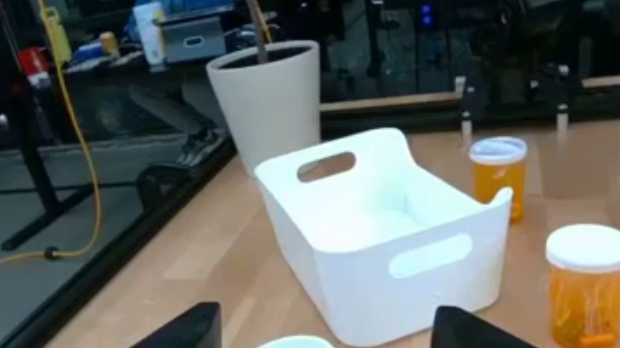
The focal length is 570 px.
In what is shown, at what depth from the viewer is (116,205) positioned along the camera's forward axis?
295.6cm

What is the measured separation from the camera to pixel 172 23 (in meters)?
2.117

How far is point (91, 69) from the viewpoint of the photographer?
2.337 metres

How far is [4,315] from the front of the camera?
2.115 m

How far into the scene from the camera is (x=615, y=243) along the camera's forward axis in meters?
0.325

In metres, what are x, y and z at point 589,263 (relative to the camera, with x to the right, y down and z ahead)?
(0.153, 0.049, 0.315)

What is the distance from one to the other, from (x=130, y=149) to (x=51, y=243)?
1227 millimetres

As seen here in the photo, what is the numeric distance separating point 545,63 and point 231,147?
41.0cm

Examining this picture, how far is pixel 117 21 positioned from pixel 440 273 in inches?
104.71

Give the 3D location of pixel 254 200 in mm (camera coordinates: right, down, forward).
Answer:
(-64, 30, 633)

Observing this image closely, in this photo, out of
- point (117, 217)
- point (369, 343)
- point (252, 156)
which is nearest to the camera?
point (369, 343)

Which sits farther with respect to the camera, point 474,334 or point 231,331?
point 231,331

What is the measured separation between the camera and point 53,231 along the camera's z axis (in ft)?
9.155

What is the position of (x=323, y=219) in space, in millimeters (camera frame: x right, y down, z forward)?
(12, 43, 522)

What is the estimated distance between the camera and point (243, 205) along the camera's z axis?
2.060 feet

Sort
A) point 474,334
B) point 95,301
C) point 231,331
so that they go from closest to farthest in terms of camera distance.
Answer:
point 474,334
point 231,331
point 95,301

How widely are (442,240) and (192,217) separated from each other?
0.343 m

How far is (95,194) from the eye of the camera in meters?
3.153

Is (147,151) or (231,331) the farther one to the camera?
(147,151)

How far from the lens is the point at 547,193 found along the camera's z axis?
539 millimetres

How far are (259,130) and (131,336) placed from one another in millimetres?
304

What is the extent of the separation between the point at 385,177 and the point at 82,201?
291.6 cm

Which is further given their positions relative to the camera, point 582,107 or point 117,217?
point 117,217
